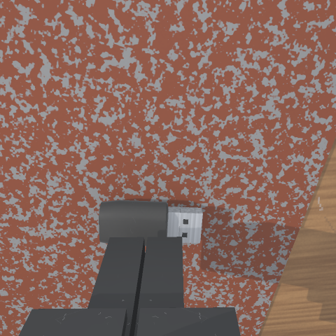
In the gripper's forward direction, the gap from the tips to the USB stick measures 0.008 m.
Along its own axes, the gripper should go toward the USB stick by 0.000 m to the right and 0.010 m up.
